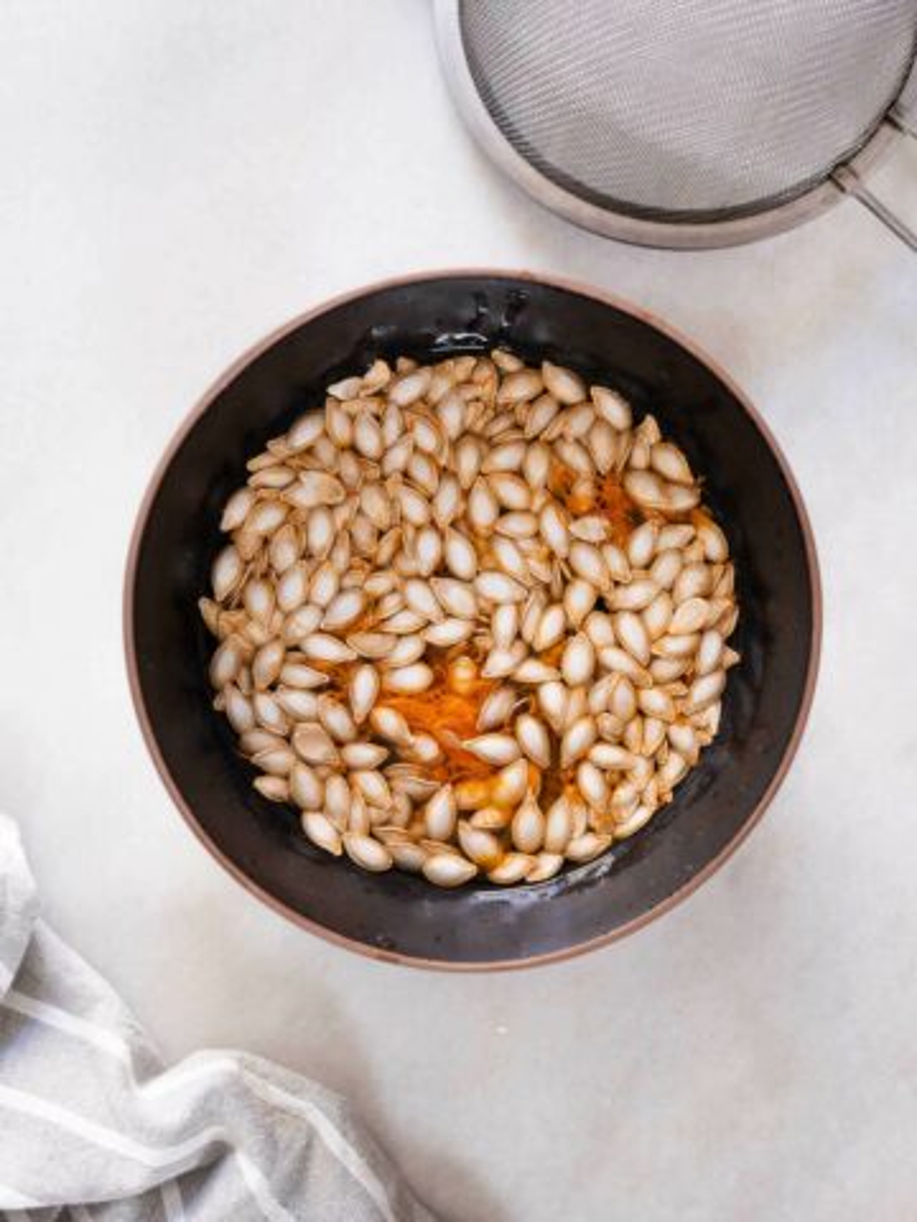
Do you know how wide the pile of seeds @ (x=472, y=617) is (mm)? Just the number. 150
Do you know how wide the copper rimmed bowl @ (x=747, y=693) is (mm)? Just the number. 195
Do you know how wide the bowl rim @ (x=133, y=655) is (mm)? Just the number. 187
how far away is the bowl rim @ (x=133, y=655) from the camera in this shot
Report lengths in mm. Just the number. 566
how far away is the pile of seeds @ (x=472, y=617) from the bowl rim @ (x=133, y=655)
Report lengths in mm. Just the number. 102
